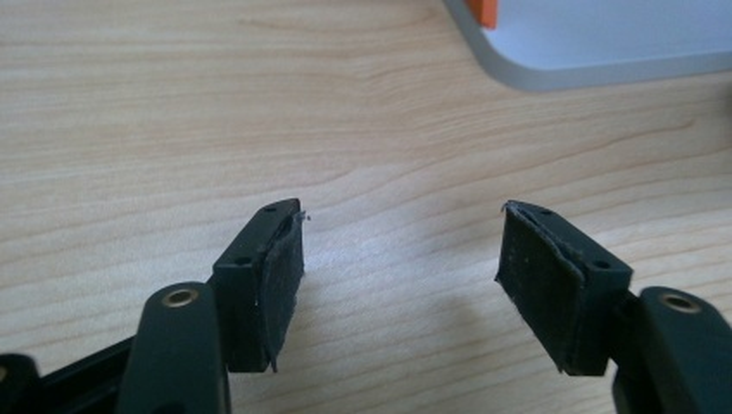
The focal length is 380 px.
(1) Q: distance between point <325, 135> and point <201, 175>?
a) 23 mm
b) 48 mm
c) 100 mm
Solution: b
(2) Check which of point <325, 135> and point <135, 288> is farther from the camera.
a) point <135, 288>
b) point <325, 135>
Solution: b
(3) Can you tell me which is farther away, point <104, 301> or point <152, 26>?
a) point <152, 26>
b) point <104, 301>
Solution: a
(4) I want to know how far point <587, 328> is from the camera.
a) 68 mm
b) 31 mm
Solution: a
